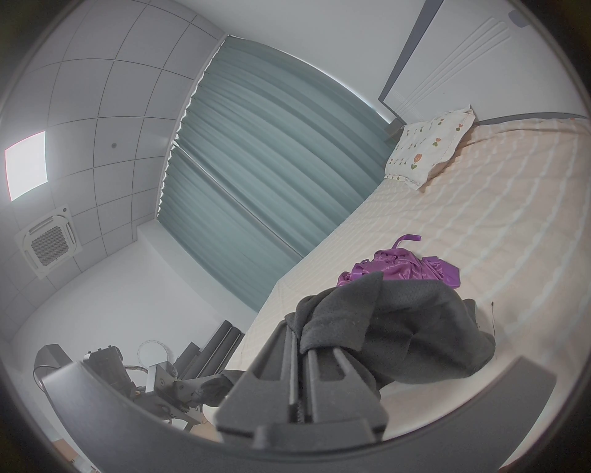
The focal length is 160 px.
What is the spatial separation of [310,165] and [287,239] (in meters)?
0.904

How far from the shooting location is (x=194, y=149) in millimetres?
1787

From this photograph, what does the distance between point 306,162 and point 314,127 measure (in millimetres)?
362

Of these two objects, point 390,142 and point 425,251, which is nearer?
point 425,251

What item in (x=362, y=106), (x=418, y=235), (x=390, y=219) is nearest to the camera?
(x=418, y=235)

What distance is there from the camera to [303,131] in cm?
141.7

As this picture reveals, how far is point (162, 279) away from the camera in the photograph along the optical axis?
2253 mm

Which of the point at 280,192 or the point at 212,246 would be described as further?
the point at 212,246

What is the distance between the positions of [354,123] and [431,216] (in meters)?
1.338

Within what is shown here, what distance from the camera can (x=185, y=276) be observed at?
2.381 m

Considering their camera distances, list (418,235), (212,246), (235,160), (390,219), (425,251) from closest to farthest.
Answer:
(425,251)
(418,235)
(390,219)
(235,160)
(212,246)

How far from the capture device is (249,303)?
2.741 metres

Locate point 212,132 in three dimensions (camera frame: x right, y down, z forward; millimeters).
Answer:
(-1028, -1297, 1636)

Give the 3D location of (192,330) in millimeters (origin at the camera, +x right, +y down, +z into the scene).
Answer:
(-1657, 1515, 2068)

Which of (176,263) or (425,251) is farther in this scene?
(176,263)

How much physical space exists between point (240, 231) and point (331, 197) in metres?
1.274

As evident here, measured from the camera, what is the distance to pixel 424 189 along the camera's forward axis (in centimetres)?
52.8

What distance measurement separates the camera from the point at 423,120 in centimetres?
65.4

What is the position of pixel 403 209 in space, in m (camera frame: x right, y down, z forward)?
(0.463, -0.118, 0.594)

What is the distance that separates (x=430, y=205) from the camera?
443 millimetres

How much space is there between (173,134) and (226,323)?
3.061 metres

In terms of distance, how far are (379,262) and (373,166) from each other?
135.9 centimetres

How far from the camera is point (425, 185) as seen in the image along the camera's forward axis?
533 mm
